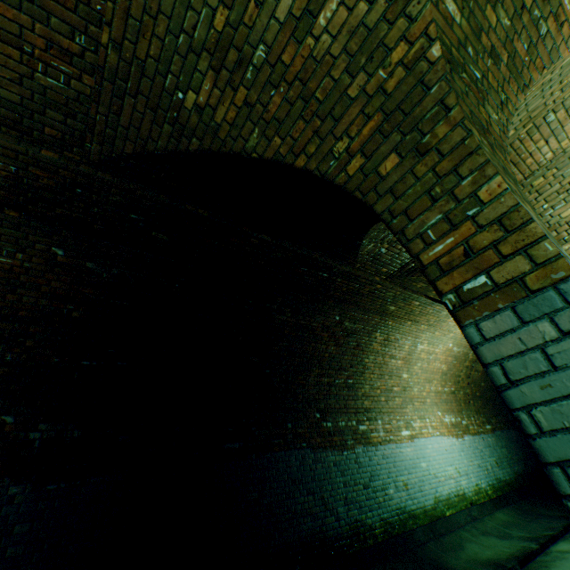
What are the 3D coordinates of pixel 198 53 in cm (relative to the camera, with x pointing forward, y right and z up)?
(223, -68, 181)

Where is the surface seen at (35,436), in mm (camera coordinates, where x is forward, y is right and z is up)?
(3557, -3118, -1895)

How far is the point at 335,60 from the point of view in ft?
6.20

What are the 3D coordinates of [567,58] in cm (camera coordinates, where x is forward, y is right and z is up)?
(256, 254, 203)

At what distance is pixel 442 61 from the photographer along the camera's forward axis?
1.54 metres

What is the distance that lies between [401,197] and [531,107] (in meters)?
2.81

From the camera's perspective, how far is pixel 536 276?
3.78ft

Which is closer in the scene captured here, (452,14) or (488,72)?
(452,14)

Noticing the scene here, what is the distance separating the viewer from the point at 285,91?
2129 millimetres

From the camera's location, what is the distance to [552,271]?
3.66 ft

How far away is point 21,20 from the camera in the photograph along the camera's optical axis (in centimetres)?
210

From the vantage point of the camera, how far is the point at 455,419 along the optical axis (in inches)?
362

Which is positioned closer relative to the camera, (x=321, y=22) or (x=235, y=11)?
(x=321, y=22)

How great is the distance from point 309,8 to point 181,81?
1.16 meters

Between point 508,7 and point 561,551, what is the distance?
8.93 meters

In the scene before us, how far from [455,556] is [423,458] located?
2057 millimetres

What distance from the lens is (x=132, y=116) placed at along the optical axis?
264 centimetres

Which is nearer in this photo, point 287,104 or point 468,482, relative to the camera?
point 287,104

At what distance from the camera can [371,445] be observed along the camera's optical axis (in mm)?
6629

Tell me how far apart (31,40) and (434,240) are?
10.7 feet

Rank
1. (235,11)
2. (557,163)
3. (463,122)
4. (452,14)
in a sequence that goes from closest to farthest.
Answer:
(463,122)
(452,14)
(235,11)
(557,163)

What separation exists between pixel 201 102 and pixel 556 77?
11.3 ft

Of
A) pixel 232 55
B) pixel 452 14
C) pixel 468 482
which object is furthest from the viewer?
pixel 468 482
